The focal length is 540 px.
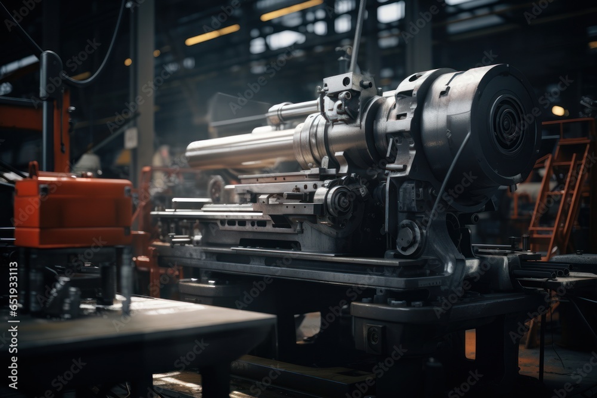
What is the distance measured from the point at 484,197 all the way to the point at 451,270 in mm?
553

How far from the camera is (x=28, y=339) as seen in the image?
1.31 meters

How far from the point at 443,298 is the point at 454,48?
7.73 metres

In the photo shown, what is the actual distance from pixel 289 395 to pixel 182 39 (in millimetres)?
9642

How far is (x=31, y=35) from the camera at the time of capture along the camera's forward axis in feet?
31.8

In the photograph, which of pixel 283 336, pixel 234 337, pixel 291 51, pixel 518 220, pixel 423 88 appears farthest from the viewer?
pixel 291 51

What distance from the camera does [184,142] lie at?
14.2 m

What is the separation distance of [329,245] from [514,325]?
1093 mm

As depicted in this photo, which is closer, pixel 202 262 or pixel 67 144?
pixel 67 144

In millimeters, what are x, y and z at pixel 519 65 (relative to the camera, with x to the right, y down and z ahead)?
(3650, -2197, 8984)

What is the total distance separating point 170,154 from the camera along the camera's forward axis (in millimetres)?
12438

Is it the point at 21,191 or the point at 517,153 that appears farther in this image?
the point at 517,153

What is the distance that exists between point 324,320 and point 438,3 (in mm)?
5569

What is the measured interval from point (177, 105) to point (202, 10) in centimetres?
422

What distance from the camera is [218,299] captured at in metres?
3.60

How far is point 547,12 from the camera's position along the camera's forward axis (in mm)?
7918

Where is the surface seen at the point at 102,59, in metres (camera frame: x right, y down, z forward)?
(-3.56, -2.54, 9.88)

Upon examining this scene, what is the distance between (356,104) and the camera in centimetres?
309

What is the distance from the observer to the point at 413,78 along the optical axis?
2936mm

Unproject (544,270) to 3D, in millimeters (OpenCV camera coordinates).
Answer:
(1305, 376, 2885)

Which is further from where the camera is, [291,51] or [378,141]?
[291,51]

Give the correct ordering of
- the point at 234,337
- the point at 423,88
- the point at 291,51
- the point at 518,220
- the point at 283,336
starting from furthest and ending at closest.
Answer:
the point at 291,51 > the point at 518,220 > the point at 283,336 > the point at 423,88 > the point at 234,337

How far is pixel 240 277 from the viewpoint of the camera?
376 cm
